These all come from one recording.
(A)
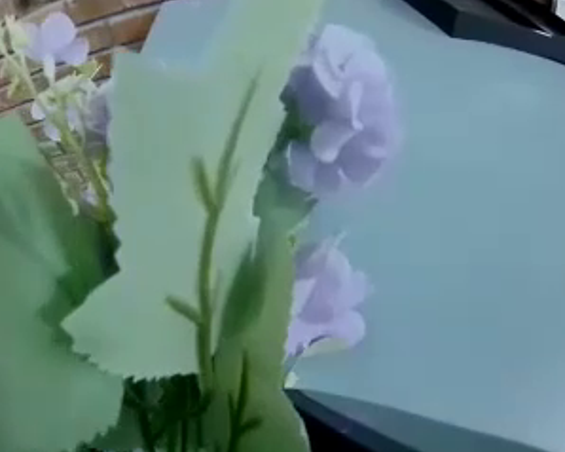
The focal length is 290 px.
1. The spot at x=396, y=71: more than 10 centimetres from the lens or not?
Yes
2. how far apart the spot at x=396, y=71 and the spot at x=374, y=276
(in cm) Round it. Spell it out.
Twenty-one centimetres
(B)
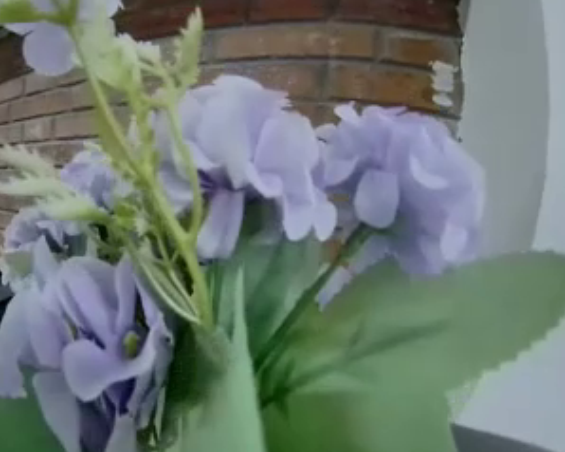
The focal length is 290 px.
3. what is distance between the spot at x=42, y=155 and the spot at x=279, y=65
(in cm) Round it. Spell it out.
Fifty-four centimetres
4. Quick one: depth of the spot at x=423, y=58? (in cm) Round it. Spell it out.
Thirty-seven centimetres
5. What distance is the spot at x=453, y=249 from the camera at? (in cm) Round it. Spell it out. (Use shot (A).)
Sixteen centimetres
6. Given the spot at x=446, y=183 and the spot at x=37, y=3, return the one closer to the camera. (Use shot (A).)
The spot at x=446, y=183
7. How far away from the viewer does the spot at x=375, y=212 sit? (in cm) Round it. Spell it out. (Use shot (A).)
Seventeen centimetres
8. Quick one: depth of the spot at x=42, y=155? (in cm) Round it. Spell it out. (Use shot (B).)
Forty-eight centimetres
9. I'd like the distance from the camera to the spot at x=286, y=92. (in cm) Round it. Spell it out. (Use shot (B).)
Forty-one centimetres
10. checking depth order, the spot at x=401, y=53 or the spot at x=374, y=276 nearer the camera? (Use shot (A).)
The spot at x=374, y=276
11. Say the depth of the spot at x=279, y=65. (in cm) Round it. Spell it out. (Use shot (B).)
Forty centimetres
